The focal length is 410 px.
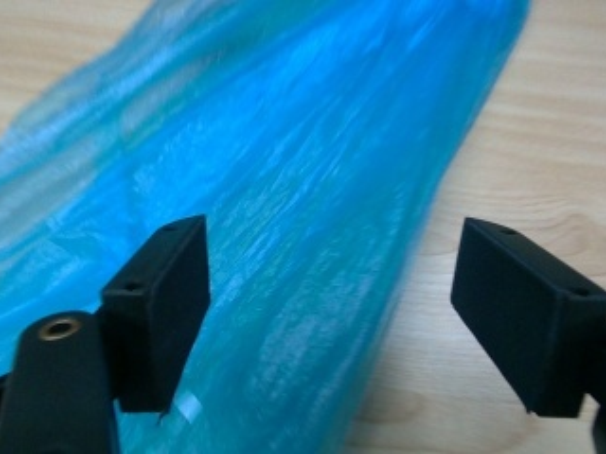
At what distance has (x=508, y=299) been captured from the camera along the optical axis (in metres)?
0.083

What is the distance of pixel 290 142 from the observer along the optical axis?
0.182 meters

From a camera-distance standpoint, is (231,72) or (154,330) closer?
(154,330)

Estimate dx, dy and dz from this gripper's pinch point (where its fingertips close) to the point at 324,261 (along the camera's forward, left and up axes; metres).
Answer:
(0.042, -0.003, -0.007)

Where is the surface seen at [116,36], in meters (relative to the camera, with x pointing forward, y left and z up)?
(0.217, 0.100, 0.103)

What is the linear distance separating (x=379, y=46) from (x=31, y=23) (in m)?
0.193

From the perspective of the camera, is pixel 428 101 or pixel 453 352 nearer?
pixel 453 352

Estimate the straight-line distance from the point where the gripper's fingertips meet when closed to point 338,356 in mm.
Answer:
46

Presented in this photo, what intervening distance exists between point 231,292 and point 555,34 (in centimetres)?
20.9

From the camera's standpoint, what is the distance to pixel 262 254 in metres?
0.156

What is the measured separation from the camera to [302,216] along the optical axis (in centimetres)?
16.4

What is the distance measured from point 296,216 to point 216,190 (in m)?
0.036

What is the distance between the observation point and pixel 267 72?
20.3 centimetres

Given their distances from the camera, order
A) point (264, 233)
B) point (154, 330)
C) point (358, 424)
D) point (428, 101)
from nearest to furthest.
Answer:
1. point (154, 330)
2. point (358, 424)
3. point (264, 233)
4. point (428, 101)

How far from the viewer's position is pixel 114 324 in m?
0.068

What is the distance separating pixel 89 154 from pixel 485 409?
184 millimetres

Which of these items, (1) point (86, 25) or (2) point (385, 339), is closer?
(2) point (385, 339)

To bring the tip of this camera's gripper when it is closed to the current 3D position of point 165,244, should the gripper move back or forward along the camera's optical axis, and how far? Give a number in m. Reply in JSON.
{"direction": "back", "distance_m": 0.026}

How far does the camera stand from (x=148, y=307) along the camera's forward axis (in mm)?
67

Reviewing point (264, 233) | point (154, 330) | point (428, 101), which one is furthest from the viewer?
point (428, 101)

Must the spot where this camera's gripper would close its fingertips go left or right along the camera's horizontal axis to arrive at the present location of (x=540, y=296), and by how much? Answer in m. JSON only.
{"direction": "right", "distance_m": 0.036}

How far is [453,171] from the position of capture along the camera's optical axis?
0.571 feet

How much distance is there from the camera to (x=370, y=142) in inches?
7.15

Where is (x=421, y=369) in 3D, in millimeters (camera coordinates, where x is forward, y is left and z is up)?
(136, -39, -47)

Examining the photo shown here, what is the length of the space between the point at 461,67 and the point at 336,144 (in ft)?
0.261

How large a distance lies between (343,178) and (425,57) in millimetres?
85

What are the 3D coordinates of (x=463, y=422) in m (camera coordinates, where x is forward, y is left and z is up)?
(0.129, -0.050, -0.061)
